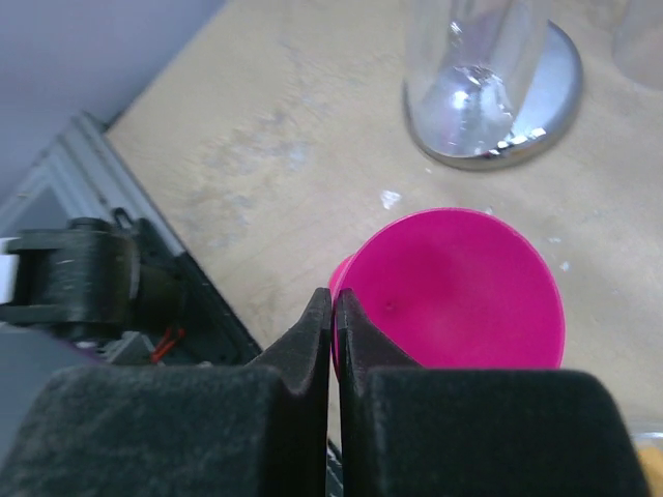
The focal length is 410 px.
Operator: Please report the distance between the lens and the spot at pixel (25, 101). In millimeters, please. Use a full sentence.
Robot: In camera coordinates, the spot at pixel (25, 101) has a depth of 476mm.
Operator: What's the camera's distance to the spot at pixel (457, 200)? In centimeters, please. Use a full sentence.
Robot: The spot at pixel (457, 200) has a depth from the camera of 34.6cm.
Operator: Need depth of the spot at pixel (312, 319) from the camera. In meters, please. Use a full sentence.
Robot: From the viewpoint of this photo, the spot at pixel (312, 319) is 0.110m away.
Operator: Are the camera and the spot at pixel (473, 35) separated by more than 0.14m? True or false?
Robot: true
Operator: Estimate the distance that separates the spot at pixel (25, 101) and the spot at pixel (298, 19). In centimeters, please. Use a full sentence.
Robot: A straight line from the spot at pixel (25, 101) to the spot at pixel (298, 19) would be 33.8cm long.
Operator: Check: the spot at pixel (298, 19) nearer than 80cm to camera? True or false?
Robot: true
